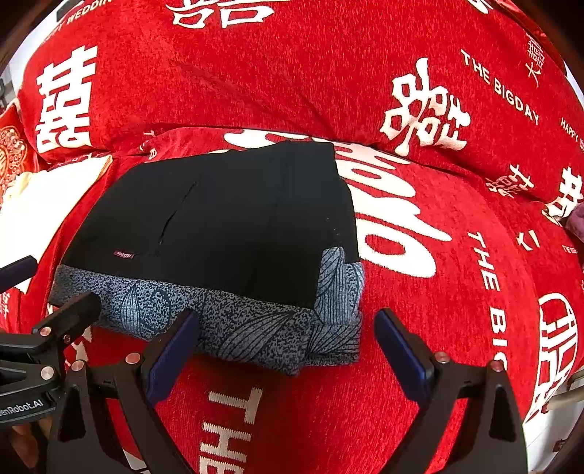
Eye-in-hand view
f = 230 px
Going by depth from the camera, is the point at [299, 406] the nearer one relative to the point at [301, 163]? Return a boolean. true
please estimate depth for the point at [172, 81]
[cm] 29.3 cm
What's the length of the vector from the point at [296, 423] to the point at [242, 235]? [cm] 14.6 cm
